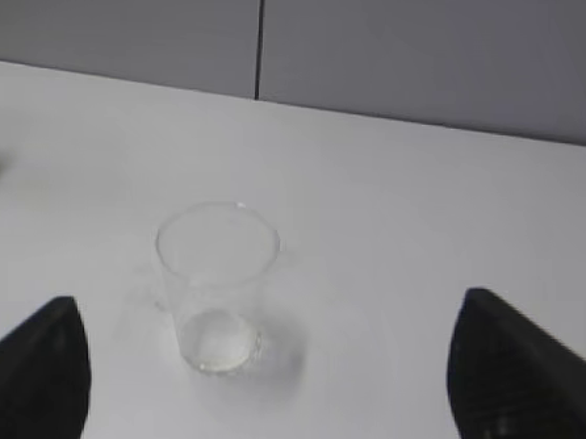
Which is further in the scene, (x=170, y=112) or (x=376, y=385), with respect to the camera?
(x=170, y=112)

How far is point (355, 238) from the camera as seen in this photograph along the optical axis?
20.60 inches

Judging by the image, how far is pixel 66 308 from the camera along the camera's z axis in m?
0.110

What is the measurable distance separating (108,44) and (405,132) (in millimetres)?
313

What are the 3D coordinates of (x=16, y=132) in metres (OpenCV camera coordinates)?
(-0.256, -0.081, 0.593)

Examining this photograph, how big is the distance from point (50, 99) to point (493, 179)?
0.434 m

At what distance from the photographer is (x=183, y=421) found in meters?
0.392

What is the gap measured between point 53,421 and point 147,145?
511 mm

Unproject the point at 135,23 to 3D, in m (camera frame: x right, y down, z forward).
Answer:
(-0.155, -0.194, 0.634)

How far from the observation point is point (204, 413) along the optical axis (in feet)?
1.305

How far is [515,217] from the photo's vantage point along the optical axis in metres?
0.558

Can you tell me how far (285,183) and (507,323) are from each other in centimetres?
46.8

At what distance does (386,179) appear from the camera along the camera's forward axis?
584mm

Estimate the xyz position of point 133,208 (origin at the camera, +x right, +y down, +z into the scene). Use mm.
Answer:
(-132, -9, 529)

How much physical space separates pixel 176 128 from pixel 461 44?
0.914ft

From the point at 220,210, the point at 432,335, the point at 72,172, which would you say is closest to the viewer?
the point at 220,210

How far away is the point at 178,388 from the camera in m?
0.408

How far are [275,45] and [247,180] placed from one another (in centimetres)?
15.1

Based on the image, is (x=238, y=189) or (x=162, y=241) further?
(x=238, y=189)

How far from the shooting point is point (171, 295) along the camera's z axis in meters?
0.384

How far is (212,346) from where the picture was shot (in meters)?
0.402

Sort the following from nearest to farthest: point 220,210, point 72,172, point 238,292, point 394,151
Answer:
point 238,292 → point 220,210 → point 72,172 → point 394,151

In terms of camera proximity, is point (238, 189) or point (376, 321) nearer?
point (376, 321)
